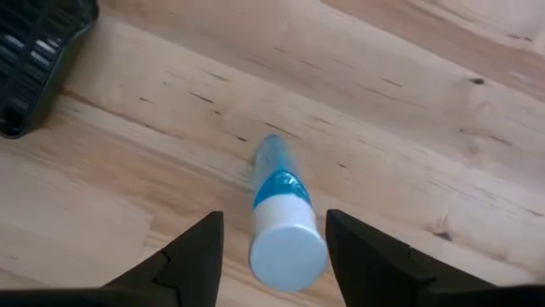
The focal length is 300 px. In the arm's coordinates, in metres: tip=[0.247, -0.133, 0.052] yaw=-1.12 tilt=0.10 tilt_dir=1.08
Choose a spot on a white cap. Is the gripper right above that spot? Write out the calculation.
White cap: pixel (287, 250)
Where the gripper would land: (280, 220)
Offset right in the image ≈ 0.000 m
Offset up in the image ≈ 0.003 m
Image right, in the arm's axes = (cos(yaw), sin(yaw)) = (cos(-1.12), sin(-1.12)) = (0.436, -0.900)
Image up, in the arm's axes = (-sin(yaw), cos(yaw)) = (0.900, 0.436)
Move = offset right × image right + offset up × image up = 0.000 × (0.436, -0.900) + 0.003 × (0.900, 0.436) = (0.003, 0.001) m
Goal = tip + move = (0.247, -0.133) + (0.003, 0.001) = (0.250, -0.132) m
Length of the move = √(0.003² + 0.001²) = 0.003 m
Lined up (within 0.02 m)? 0.003 < 0.02, so yes
